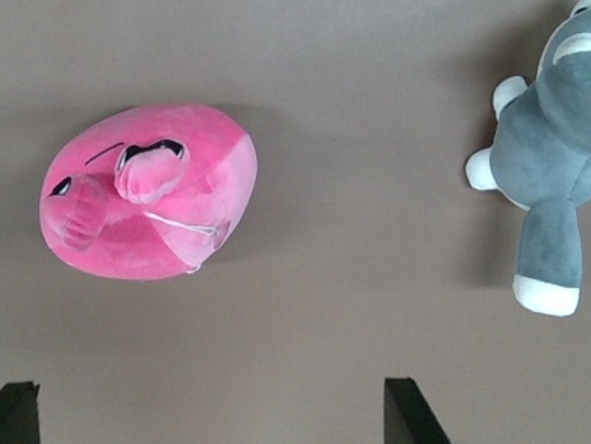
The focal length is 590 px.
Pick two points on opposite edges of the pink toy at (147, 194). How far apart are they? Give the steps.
Physical size ≈ 14.3 cm
Edge pixels: (147, 106), (147, 279)
Apparent size = 279 − 106 = 173 px
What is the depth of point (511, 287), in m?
0.602
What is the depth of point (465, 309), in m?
0.609
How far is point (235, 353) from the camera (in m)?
0.621
